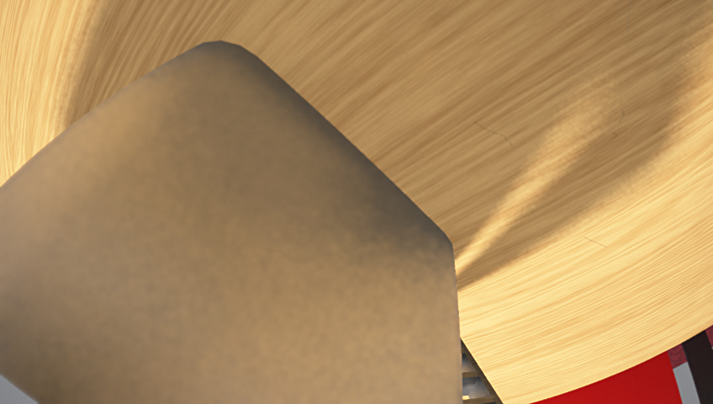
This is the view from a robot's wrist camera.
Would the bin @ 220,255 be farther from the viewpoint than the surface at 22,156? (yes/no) no
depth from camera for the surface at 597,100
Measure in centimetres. approximately 7.4 centimetres
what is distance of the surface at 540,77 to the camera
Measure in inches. approximately 2.9 inches
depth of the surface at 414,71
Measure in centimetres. approximately 7.9 centimetres
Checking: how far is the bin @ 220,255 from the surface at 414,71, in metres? approximately 0.062 metres
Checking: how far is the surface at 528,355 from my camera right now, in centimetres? approximately 16.6 centimetres
